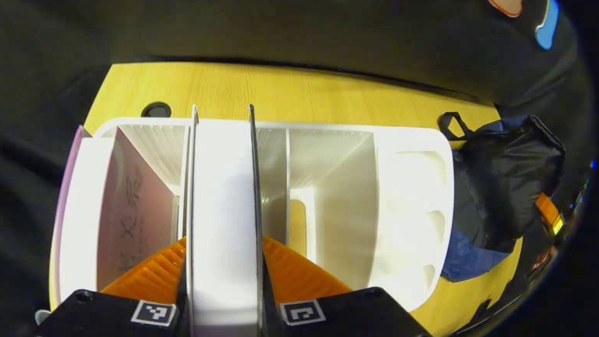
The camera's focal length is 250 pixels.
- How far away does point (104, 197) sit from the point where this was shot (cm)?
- roughly 9.6 cm
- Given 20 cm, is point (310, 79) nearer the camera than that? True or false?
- false
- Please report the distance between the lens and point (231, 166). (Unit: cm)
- roughly 13.4 cm
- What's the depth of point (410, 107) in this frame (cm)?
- roughly 51.5 cm
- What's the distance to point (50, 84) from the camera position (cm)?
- roughly 25.4 cm
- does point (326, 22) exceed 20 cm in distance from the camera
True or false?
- true
